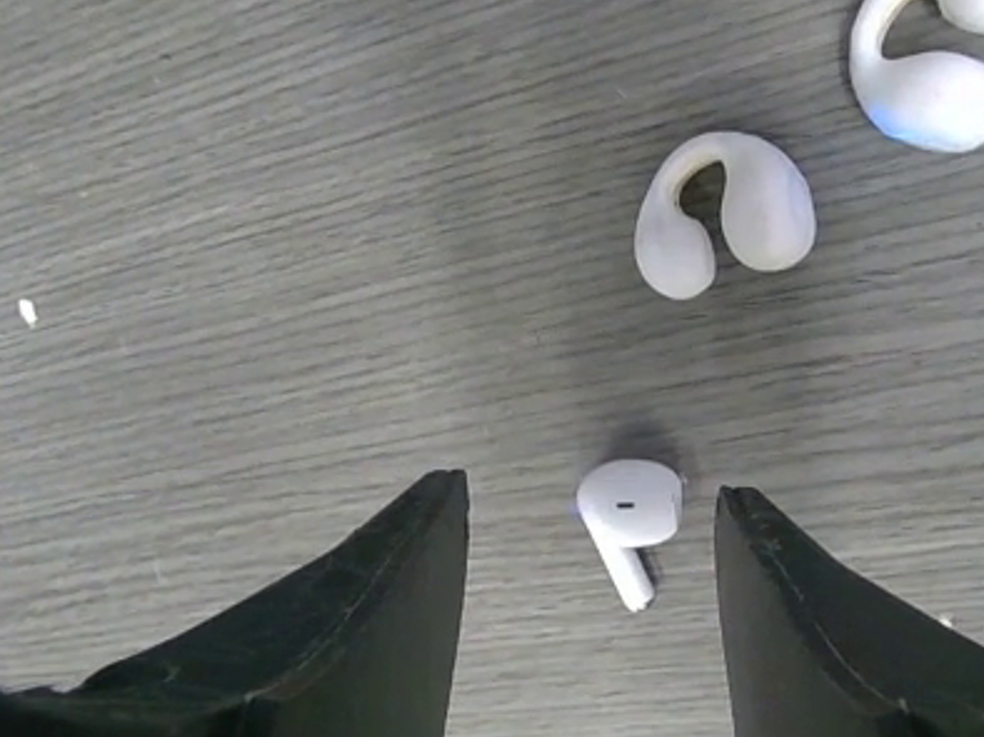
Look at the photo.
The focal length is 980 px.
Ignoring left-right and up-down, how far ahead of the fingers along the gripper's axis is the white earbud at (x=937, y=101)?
~3.0 centimeters.

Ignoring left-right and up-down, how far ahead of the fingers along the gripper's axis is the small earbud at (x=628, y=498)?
~1.0 centimeters.

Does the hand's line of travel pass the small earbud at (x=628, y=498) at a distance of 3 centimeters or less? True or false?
True.

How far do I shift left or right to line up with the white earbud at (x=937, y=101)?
Right: 4.6 centimeters.

